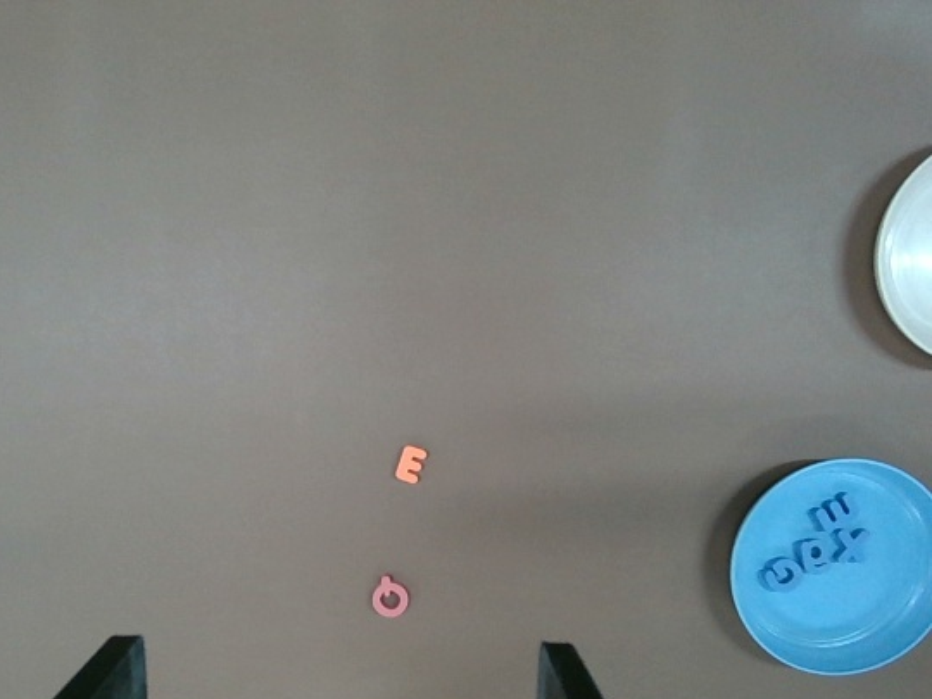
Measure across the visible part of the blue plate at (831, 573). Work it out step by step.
Actual size ≈ 19.6 cm
Edge pixels: (831, 461), (831, 673)
Size in pixels = 673 − 461 = 212 px
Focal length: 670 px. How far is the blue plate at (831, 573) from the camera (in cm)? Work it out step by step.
Depth = focal length × actual size / size in pixels = 670 × 19.6 / 212 = 61.9 cm
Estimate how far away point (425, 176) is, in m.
0.59
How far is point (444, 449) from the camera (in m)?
0.61
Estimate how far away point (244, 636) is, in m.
0.63
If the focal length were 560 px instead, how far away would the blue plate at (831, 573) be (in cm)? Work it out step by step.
Depth = focal length × actual size / size in pixels = 560 × 19.6 / 212 = 51.8 cm
